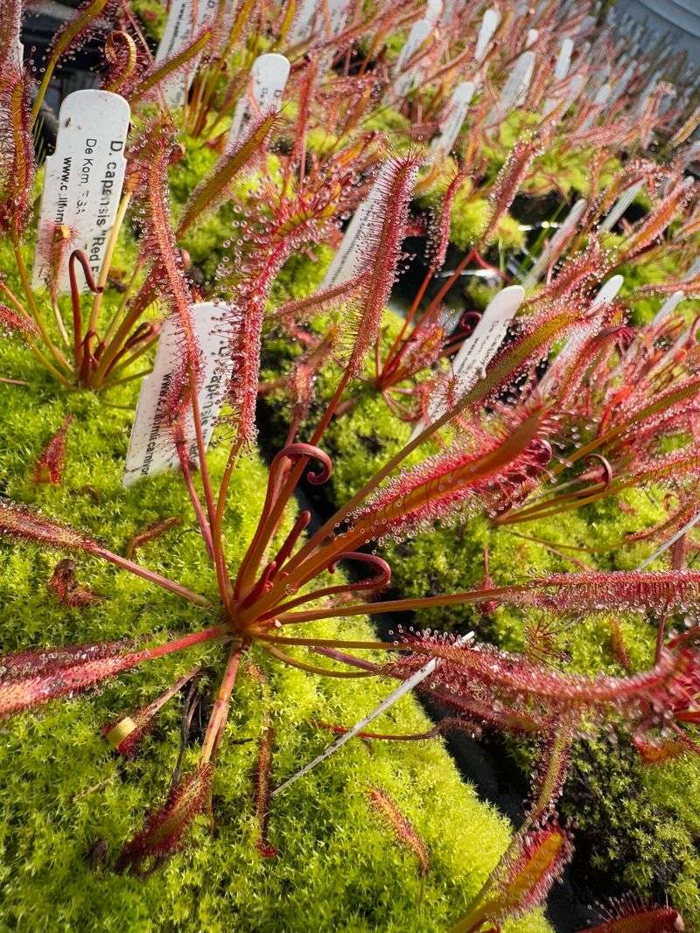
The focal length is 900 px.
<question>Please give distance of the red sundew leaf seen at (165, 258) from the white label stake seen at (369, 715). Reply in plain English.</question>
<answer>The distance separating the red sundew leaf seen at (165, 258) and the white label stake seen at (369, 715) is roughly 94 mm.</answer>
<question>distance the narrow white tag seen at (82, 181) and the point at (114, 614)
Reply in plain English.</question>
<answer>The narrow white tag seen at (82, 181) and the point at (114, 614) are 98 mm apart.</answer>
<question>Can you tell how far the narrow white tag seen at (82, 181) is from the camera? Reply in plain English.</question>
<answer>The distance from the camera to the narrow white tag seen at (82, 181) is 205 mm.</answer>
<question>Determine whether the red sundew leaf seen at (165, 258) or the point at (492, 790) is closer to the camera. Reply in plain English.</question>
<answer>In this photo, of the red sundew leaf seen at (165, 258) and the point at (492, 790), the one closer to the camera is the red sundew leaf seen at (165, 258).</answer>
